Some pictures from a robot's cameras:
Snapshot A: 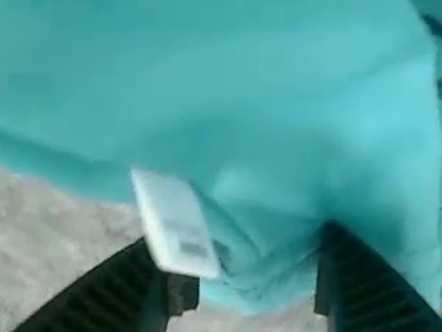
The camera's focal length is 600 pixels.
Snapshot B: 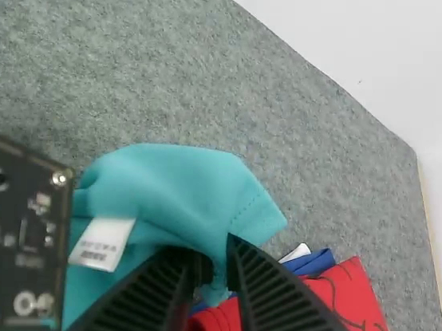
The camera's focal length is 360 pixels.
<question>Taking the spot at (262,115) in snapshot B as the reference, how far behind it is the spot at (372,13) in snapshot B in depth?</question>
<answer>Around 69 millimeters, I think.</answer>
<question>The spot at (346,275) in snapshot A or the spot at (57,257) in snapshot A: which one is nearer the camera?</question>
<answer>The spot at (346,275) in snapshot A, by the look of it.</answer>
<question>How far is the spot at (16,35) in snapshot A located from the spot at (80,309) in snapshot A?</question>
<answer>I'd say 52 millimeters.</answer>
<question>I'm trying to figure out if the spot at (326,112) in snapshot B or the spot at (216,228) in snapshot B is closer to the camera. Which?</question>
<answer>It looks like the spot at (216,228) in snapshot B is nearer.</answer>
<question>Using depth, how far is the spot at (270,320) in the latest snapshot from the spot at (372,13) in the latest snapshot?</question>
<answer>Around 416 millimeters.</answer>
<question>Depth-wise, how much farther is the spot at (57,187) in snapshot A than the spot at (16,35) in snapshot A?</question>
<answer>The spot at (57,187) in snapshot A is farther by 24 millimeters.</answer>
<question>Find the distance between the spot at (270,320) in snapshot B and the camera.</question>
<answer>It's roughly 85 millimeters from the lens.</answer>
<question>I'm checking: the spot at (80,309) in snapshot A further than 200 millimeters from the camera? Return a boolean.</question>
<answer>false</answer>
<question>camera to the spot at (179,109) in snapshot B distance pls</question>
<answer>Around 280 millimeters.</answer>
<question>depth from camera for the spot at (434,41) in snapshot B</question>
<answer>Somewhere near 423 millimeters.</answer>
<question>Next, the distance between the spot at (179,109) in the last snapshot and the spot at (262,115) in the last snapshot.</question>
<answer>90 millimeters or so.</answer>
